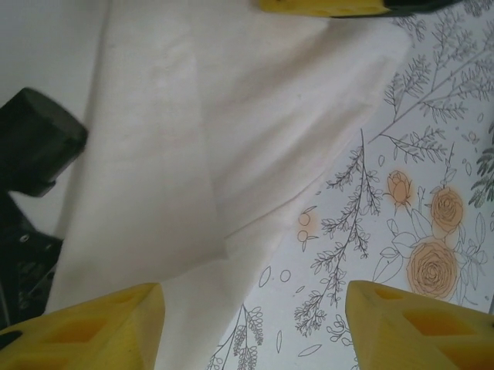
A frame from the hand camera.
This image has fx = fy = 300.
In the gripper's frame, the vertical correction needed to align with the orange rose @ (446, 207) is 2.5 cm down.
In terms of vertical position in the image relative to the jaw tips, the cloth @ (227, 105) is further up.
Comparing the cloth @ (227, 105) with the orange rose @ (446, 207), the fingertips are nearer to the cloth.
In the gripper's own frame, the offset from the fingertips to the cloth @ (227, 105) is 1.4 cm left, 4.0 cm up and 9.1 cm forward.
